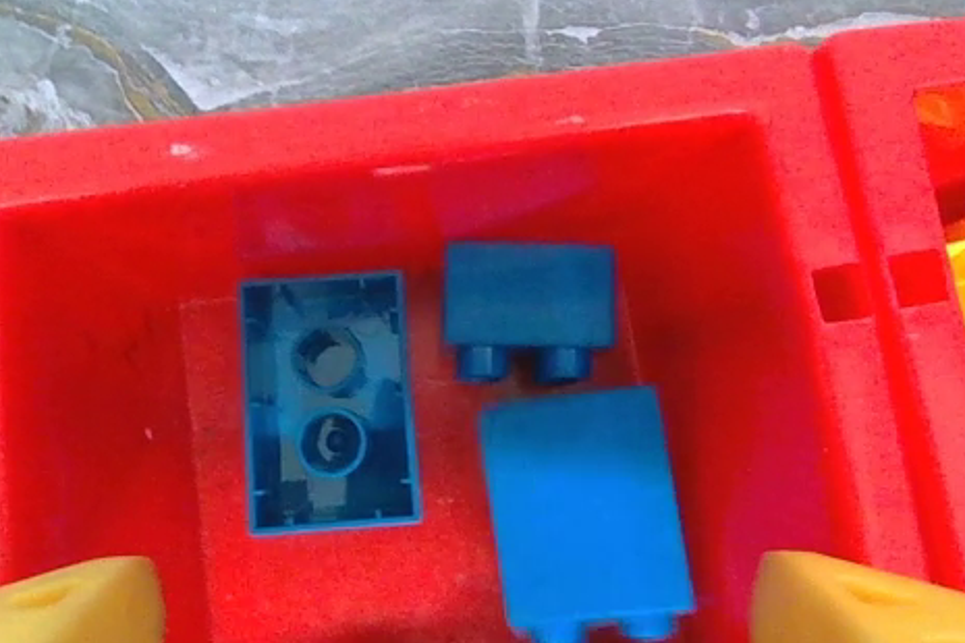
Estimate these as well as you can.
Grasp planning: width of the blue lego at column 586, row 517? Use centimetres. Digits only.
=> 3.3
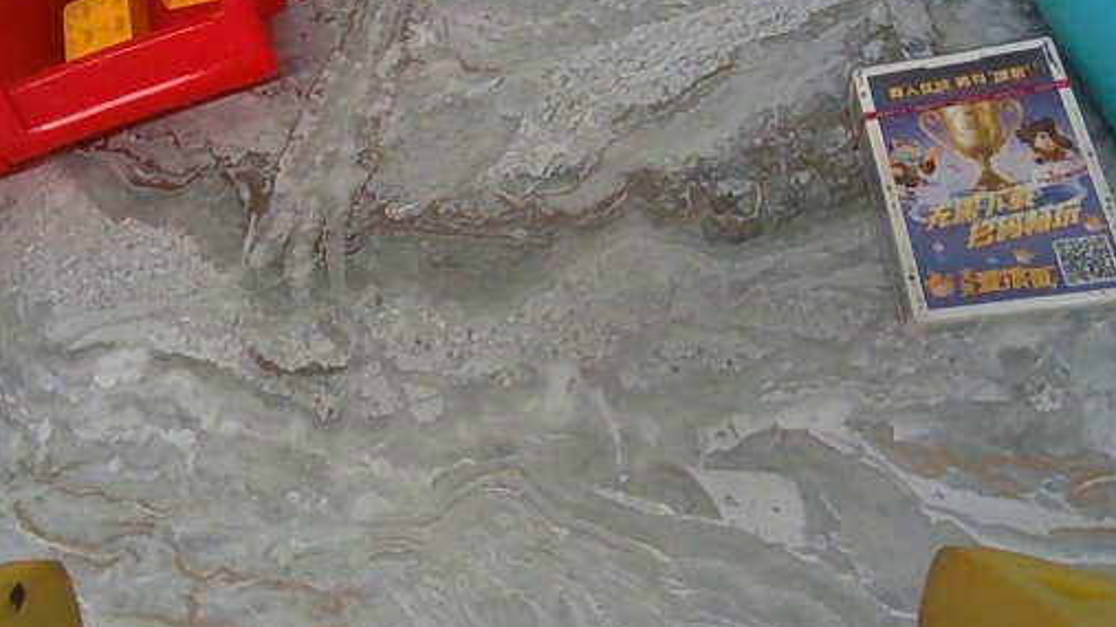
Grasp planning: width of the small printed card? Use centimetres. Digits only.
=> 6.1
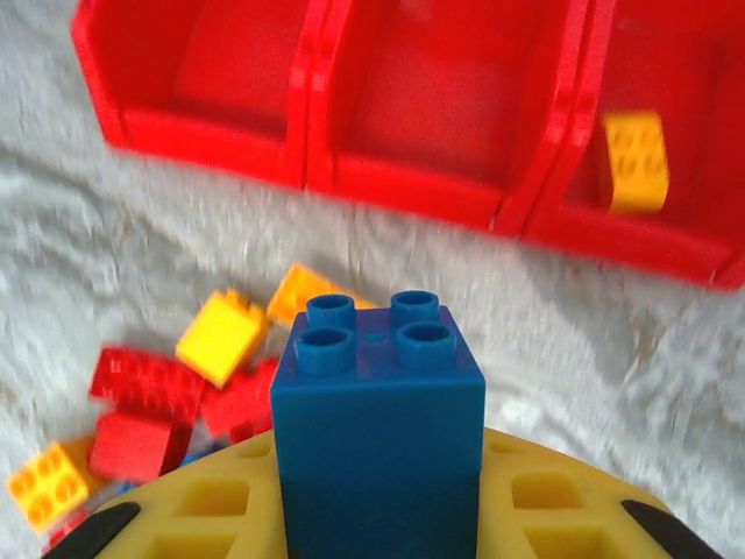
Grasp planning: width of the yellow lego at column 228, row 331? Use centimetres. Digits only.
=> 3.6
